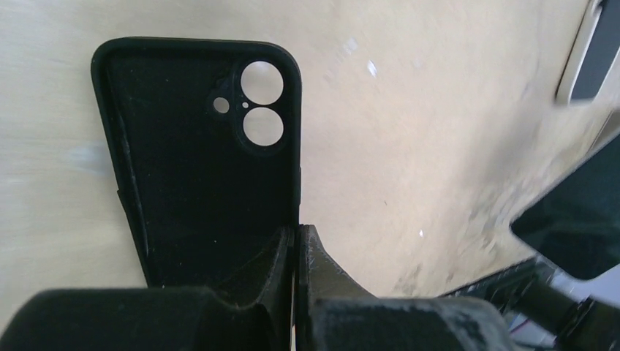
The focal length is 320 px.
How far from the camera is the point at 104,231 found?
14.5 cm

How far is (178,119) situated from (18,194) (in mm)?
71

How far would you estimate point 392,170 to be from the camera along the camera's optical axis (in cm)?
23.2

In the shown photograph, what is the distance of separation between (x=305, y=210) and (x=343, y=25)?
0.111 metres

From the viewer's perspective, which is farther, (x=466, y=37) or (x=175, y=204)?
(x=466, y=37)

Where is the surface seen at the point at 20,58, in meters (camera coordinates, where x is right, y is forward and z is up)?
(-0.102, 0.108, 0.042)

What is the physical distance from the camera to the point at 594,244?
9.02 inches

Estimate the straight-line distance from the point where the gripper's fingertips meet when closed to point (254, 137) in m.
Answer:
0.054

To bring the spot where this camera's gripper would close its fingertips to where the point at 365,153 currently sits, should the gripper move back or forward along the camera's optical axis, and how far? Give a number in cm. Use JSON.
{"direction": "forward", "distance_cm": 6.3}

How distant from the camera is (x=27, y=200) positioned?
0.410ft

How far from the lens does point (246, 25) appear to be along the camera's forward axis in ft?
0.465

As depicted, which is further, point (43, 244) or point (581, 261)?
point (581, 261)

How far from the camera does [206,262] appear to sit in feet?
0.485

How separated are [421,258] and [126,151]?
10.59 inches

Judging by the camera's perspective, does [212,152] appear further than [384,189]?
No

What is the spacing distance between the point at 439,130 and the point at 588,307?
362mm

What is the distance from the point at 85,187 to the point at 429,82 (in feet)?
0.683

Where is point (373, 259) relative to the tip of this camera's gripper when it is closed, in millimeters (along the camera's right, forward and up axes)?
(58, 116, -43)

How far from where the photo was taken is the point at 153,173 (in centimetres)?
12.8

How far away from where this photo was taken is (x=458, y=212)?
30.6 cm

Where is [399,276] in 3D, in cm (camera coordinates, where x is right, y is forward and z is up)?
(8.0, 29.7, -9.3)

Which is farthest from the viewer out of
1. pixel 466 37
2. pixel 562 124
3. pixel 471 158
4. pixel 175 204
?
pixel 562 124

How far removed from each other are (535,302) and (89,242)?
1.743ft

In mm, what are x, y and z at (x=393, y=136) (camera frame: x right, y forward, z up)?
(55, 218, 29)

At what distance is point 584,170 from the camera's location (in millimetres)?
222

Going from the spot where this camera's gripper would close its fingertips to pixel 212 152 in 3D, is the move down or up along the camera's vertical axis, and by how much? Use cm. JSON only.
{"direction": "up", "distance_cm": 3.5}

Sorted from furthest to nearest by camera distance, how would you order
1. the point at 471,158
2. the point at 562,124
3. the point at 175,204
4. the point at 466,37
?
the point at 562,124, the point at 471,158, the point at 466,37, the point at 175,204
